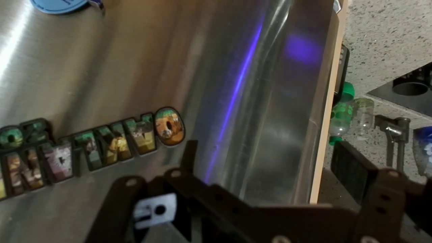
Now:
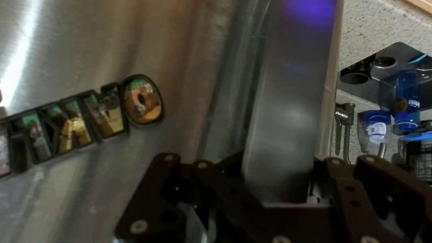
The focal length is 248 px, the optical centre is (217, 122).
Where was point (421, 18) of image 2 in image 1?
out of view
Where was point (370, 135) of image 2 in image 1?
[429, 155]
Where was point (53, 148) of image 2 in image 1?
moved
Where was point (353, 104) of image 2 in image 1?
[407, 119]
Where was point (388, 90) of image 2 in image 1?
out of view
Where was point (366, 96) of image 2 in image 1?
[423, 109]
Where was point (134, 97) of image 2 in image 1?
moved
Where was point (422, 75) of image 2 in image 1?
out of view
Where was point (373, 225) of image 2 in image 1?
on the gripper
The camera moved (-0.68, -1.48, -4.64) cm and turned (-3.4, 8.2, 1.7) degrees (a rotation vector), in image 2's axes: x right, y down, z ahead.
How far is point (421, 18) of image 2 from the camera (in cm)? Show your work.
Same point in image 1: out of view, so can't triangulate
Depth by eye ≈ 70.9 cm
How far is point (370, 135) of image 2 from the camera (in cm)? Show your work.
Same point in image 1: (429, 155)
Lens distortion: small
Corrected for the turn = (429, 155) rotated by (3.4, -8.2, -1.7) degrees = (374, 132)
Parallax in x = 374 - 370 = 4 px, too small to triangulate
Depth by eye ≈ 131.4 cm
